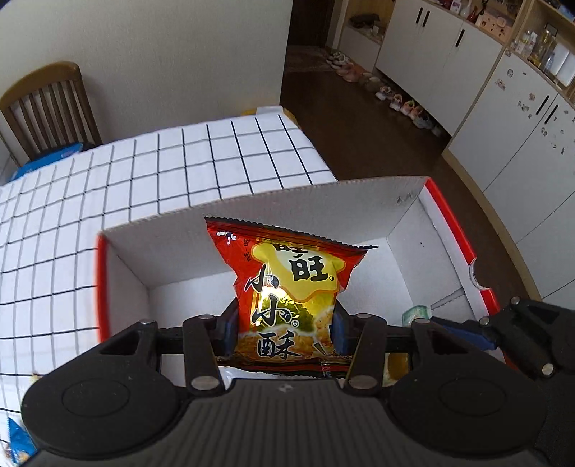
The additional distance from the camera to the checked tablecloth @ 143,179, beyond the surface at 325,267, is 17.8 centimetres.
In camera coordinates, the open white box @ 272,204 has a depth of 19.7 centimetres.
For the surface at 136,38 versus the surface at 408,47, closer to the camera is the surface at 136,38.
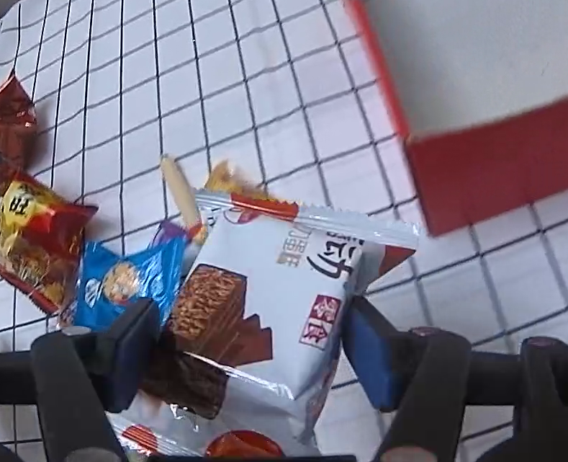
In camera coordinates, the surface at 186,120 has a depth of 40.4 centimetres.
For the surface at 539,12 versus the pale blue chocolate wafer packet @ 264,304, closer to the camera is the pale blue chocolate wafer packet @ 264,304.
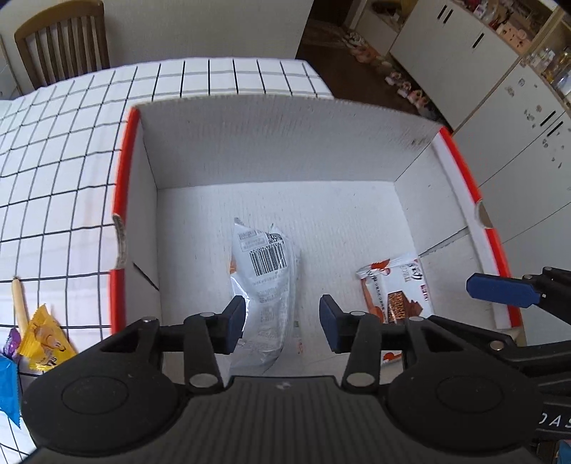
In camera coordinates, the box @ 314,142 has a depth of 22.5 centimetres.
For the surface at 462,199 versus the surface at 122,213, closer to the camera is the surface at 122,213.
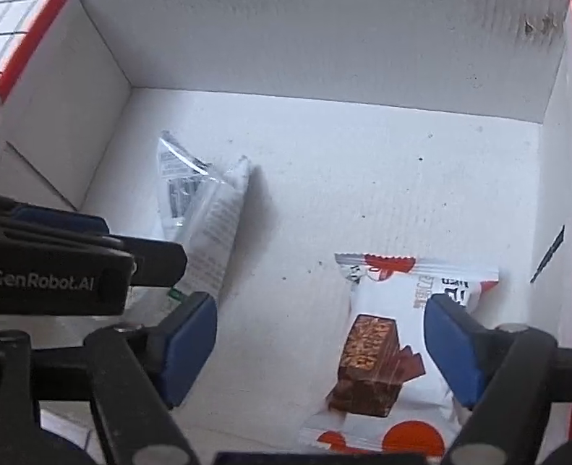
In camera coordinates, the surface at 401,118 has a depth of 30.4 centimetres.
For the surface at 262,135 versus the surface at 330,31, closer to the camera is the surface at 330,31.
